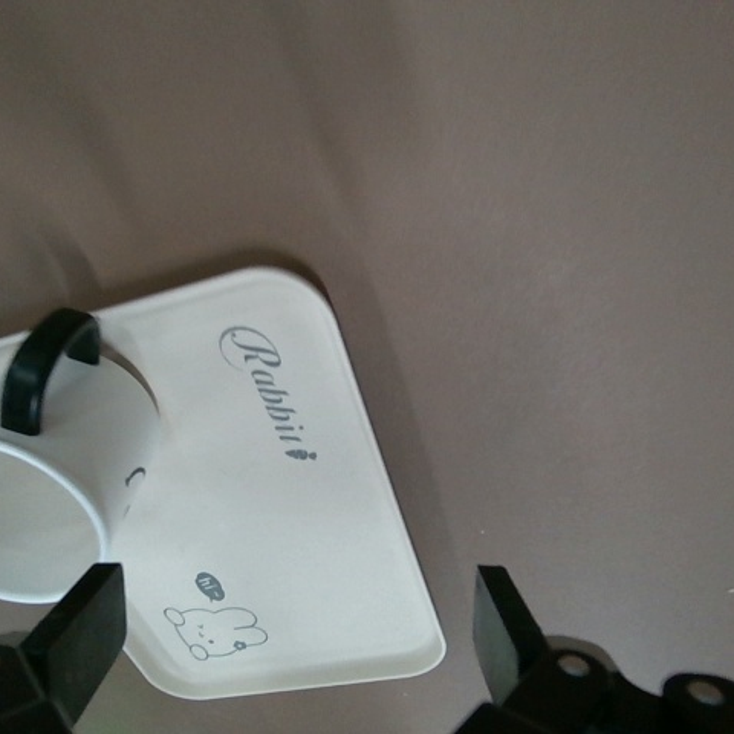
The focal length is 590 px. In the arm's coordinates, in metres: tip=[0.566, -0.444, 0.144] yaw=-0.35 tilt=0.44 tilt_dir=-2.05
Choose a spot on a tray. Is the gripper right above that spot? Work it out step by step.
Tray: pixel (262, 543)
Spot straight below the gripper: (332, 352)
Offset right in the picture ~ -0.046 m
Offset up in the picture ~ -0.136 m
Picture right, in the arm's axes = (cos(yaw), sin(yaw)) = (cos(-0.35), sin(-0.35)) = (0.939, -0.343)
Picture up, in the arm's axes = (-sin(yaw), cos(yaw)) = (0.343, 0.939)
Move = offset right * picture right + offset up * picture up = -0.046 * (0.939, -0.343) + (-0.136) * (0.343, 0.939) = (-0.090, -0.112) m
Goal = tip + move = (0.566, -0.444) + (-0.090, -0.112) = (0.476, -0.556) m
Length of the move = sqrt((-0.090)**2 + (-0.112)**2) = 0.144 m
Lined up (within 0.02 m)? 0.144 >= 0.02, so no
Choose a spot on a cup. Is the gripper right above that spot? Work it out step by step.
Cup: pixel (11, 500)
Spot straight below the gripper: (332, 352)
Offset right in the picture ~ -0.164 m
Offset up in the picture ~ -0.068 m
Picture right, in the arm's axes = (cos(yaw), sin(yaw)) = (cos(-0.35), sin(-0.35)) = (0.939, -0.343)
Picture up, in the arm's axes = (-sin(yaw), cos(yaw)) = (0.343, 0.939)
Move = offset right * picture right + offset up * picture up = -0.164 * (0.939, -0.343) + (-0.068) * (0.343, 0.939) = (-0.177, -0.008) m
Goal = tip + move = (0.566, -0.444) + (-0.177, -0.008) = (0.389, -0.452) m
Length of the move = sqrt((-0.177)**2 + (-0.008)**2) = 0.177 m
Lined up (within 0.02 m)? 0.177 >= 0.02, so no
